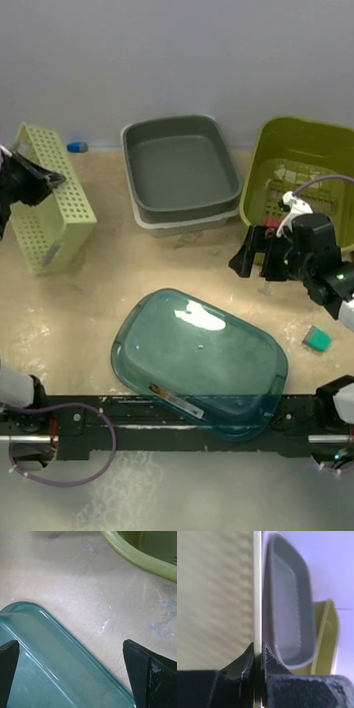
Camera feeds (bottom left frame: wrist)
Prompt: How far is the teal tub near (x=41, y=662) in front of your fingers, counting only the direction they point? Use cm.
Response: approx. 3.8 cm

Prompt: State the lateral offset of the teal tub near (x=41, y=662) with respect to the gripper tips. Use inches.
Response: left: 1.7 in

